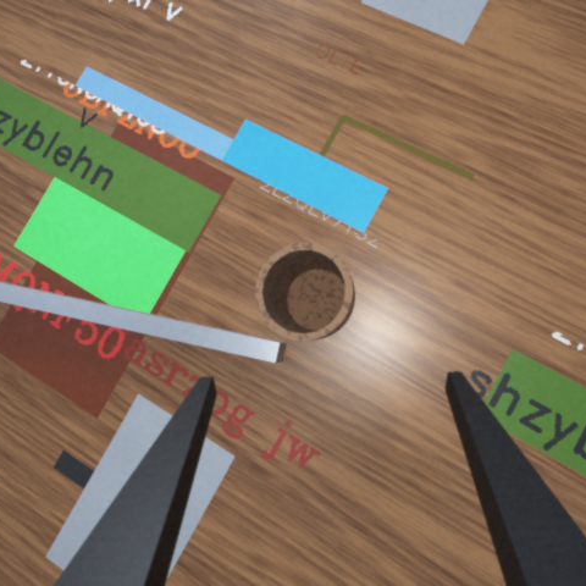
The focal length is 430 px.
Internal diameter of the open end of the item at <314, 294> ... 3.9 centimetres
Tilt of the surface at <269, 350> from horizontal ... 0 deg
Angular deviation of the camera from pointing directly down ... 15 deg
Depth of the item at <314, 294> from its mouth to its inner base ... 3.8 centimetres
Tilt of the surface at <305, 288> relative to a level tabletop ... 0 deg
